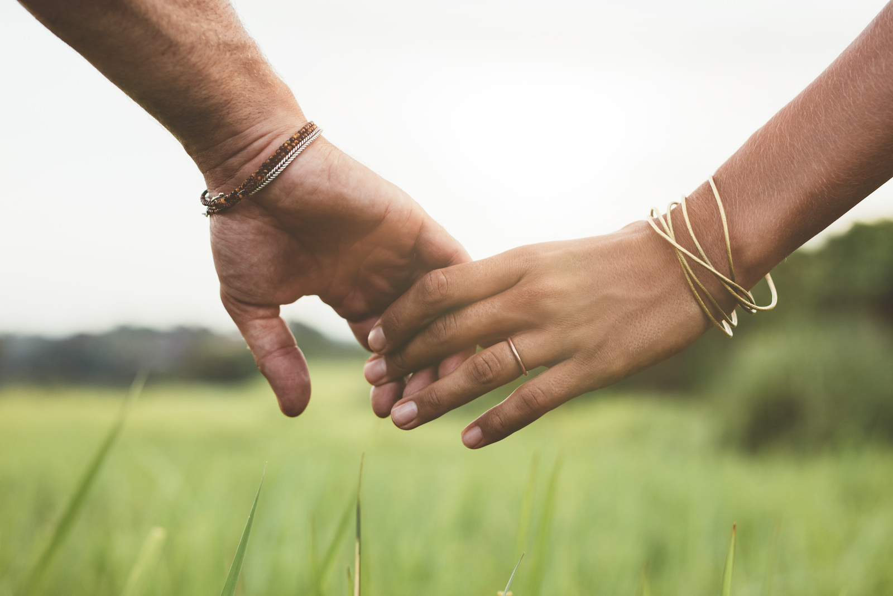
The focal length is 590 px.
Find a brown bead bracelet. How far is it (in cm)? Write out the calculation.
Pixel: (263, 171)
Edges: (205, 215), (320, 128)
Size in the image = √((320 − 205)² + (215 − 128)²) = 144 px
True size ≈ 6.8 cm
Distance = focal length × true size ÷ size in the image = 590 × 6.8 ÷ 144 = 27.9 cm
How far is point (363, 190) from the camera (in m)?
0.30
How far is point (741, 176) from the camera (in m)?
0.25
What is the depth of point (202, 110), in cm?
26.1
